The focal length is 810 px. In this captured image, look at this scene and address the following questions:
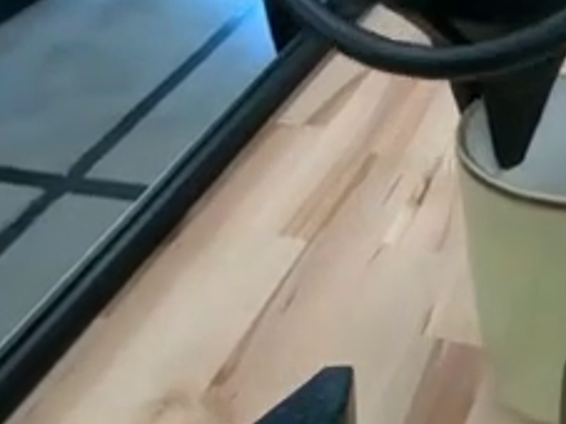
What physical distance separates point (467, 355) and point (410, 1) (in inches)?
6.85

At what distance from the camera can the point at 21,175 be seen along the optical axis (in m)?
2.447

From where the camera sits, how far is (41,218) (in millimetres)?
2228

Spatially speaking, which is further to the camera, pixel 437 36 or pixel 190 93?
pixel 190 93

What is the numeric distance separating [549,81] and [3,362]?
0.315 meters

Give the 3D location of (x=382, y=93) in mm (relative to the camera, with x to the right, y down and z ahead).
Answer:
(76, -87, 601)

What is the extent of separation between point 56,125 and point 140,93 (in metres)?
0.280

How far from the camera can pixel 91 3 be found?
11.293 feet

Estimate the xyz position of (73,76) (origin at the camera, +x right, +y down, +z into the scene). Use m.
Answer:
(-0.707, -0.463, 2.918)

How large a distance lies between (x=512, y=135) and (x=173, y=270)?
25.2 cm

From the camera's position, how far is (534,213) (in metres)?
0.256

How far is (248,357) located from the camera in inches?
16.45

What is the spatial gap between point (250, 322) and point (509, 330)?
173mm

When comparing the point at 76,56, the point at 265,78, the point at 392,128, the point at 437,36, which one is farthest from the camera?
the point at 76,56

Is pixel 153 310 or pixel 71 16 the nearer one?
pixel 153 310

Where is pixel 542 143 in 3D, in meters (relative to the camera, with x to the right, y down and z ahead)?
(0.102, -0.027, 0.308)

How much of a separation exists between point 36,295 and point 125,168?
50.9 centimetres

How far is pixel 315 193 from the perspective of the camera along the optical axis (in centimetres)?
52.1

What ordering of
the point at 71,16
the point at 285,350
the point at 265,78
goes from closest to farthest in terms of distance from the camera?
1. the point at 285,350
2. the point at 265,78
3. the point at 71,16

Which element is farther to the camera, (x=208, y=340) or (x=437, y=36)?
(x=208, y=340)

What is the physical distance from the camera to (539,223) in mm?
257

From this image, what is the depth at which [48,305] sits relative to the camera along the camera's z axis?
47.2 centimetres

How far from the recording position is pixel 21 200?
232.7cm
